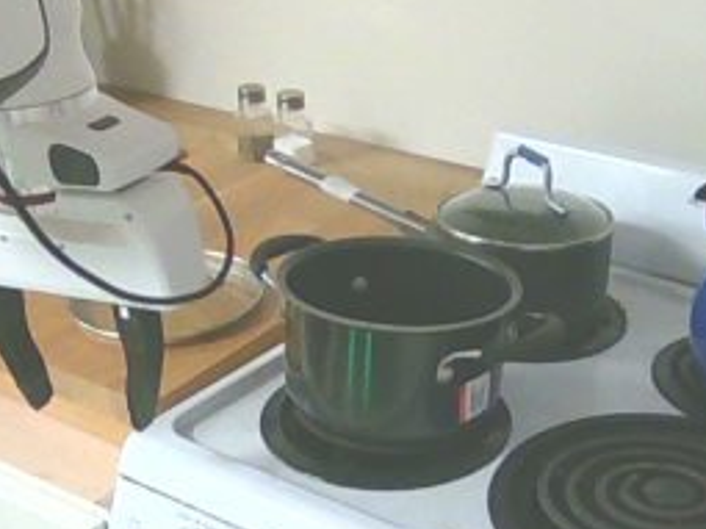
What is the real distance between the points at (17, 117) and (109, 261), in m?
0.095
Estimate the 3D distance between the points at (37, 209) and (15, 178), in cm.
3.6
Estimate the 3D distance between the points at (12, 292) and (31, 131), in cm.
14.3
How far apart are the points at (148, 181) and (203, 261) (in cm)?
5.8
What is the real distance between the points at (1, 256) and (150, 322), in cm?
10.1
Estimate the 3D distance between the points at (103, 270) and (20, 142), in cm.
8.7
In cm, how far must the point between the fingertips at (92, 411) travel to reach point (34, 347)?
5.7
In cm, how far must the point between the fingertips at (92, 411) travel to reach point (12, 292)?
9.4
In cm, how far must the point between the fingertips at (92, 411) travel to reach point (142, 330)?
9.4
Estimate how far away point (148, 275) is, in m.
0.635
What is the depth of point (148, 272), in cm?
63.4
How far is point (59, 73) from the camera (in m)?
0.607
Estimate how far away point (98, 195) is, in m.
0.612
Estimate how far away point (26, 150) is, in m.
0.604
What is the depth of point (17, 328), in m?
0.714
